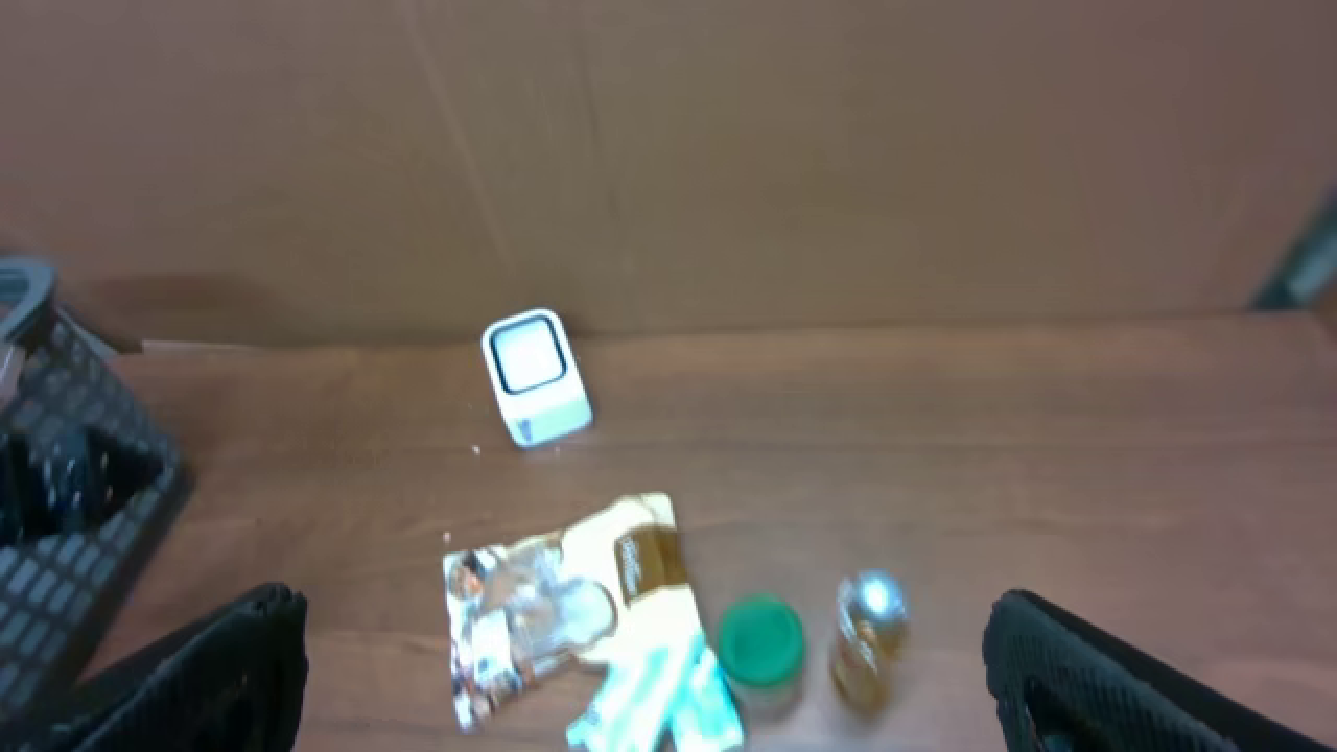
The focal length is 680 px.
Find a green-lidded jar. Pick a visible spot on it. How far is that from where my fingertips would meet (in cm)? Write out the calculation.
Where the fingertips would meet: pixel (661, 622), depth ≈ 9.5 cm
Green-lidded jar: pixel (759, 638), depth ≈ 50.0 cm
Forward = object depth − fingertip depth = 50.0 − 9.5 = 40.5 cm
Right of the fingertips ≈ 7.2 cm
Down from the fingertips ≈ 16.1 cm
Total distance = √(forward² + right² + down²) = √(40.5² + 7.2² + 16.1²) = 44.2 cm
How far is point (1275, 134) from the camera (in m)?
0.57
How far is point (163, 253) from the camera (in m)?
0.83
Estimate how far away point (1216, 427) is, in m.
0.65
